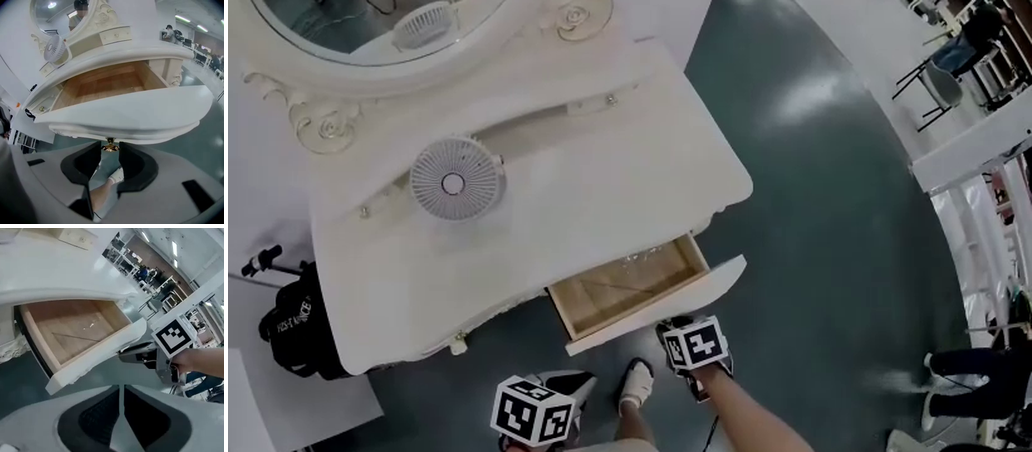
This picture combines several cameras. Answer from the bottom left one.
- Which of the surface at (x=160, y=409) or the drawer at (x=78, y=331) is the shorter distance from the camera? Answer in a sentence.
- The surface at (x=160, y=409) is in front.
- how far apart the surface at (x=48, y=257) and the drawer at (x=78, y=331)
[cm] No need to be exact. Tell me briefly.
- Looks like 22 centimeters.
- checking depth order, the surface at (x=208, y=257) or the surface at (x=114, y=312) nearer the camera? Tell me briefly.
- The surface at (x=114, y=312), I think.
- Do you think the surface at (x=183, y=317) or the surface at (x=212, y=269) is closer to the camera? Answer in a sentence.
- The surface at (x=183, y=317) is nearer the lens.
